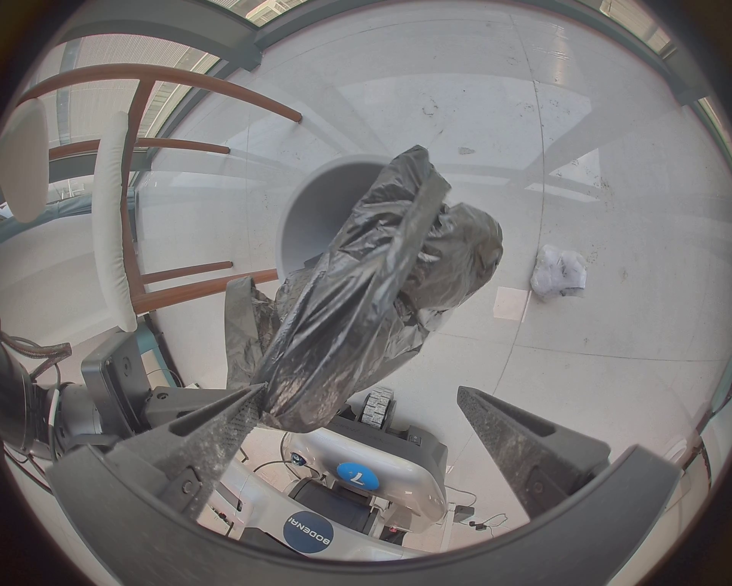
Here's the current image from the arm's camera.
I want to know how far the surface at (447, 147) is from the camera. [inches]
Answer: 12.7 in.
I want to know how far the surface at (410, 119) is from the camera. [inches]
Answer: 12.9 in.
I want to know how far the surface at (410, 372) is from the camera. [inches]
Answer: 19.9 in.
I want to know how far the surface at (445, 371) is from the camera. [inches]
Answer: 18.3 in.
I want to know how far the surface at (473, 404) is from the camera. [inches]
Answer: 3.0 in.
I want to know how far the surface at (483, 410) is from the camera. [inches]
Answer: 2.7 in.
